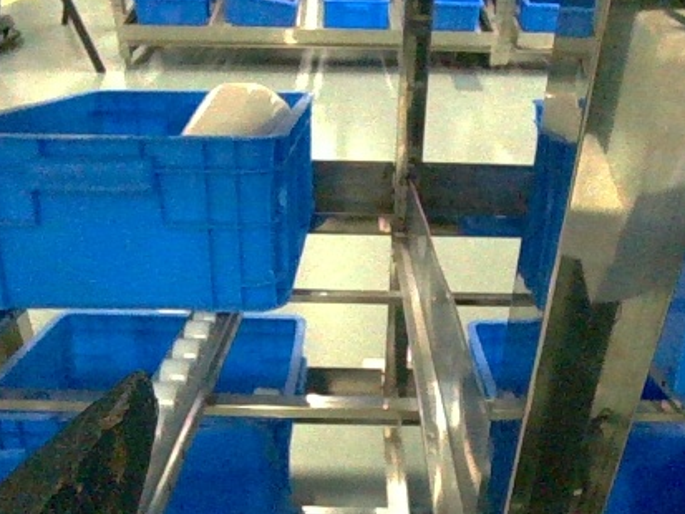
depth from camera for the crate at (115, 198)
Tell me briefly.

Maybe 58.6 cm.

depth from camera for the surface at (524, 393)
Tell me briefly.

Maybe 22.3 cm.

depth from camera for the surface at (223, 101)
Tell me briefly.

Maybe 86.8 cm.

